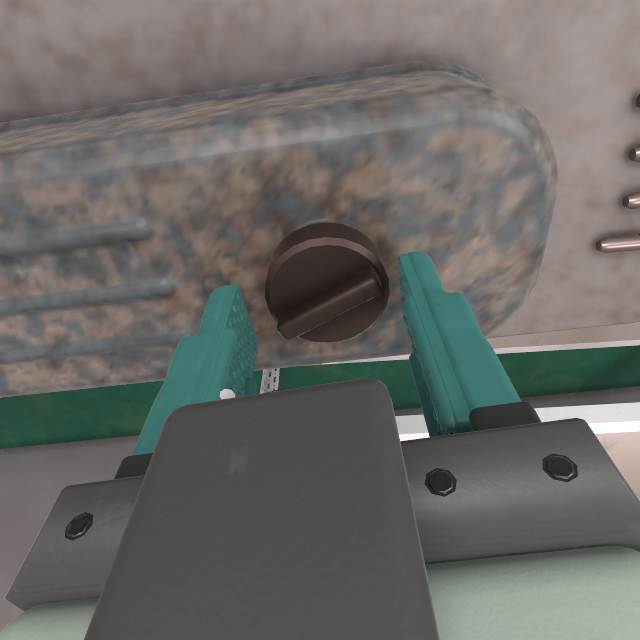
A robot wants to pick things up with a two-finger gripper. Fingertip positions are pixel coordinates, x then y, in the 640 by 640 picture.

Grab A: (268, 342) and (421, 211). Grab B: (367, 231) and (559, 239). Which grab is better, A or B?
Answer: A

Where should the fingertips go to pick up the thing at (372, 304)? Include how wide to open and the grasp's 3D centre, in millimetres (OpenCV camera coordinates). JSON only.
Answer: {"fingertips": [[240, 279], [411, 269]], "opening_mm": 70, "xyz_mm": [2, -18, 172]}

